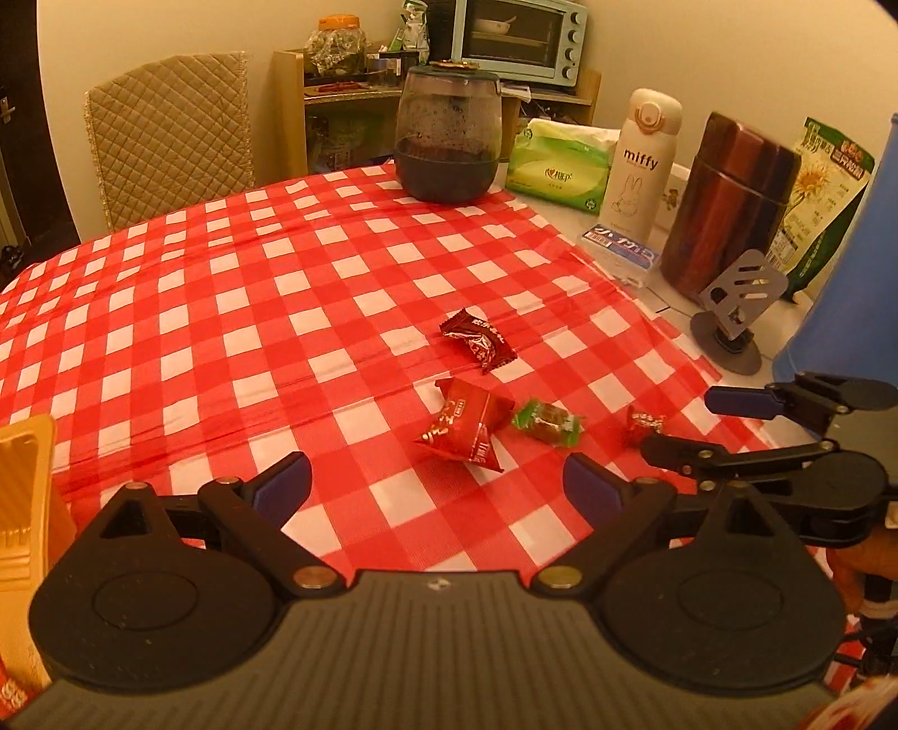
Prompt: How far does the camera sit from the worktop? Roughly is fine. Reply in plain English.
Response: Around 305 mm.

Prompt: What's the grasp width for the green candy at pixel column 548, row 423? Roughly is fine. Reply in plain English.
Response: Around 24 mm, I'd say.

Prompt: Of the big red candy at pixel column 466, row 427 and the dark red candy at pixel column 479, row 341, which sits deeper in the scene? Reply in plain English.
Response: The dark red candy lies farther out.

Prompt: For this photo, is the dark jar or the green candy at pixel column 548, row 423 closer to the camera? Reply in plain English.
Response: Pretty sure it's the green candy.

Prompt: Please tell me how long the green candy at pixel column 548, row 423 is. Roughly is fine. Reply in plain English.
Response: Roughly 44 mm at its longest.

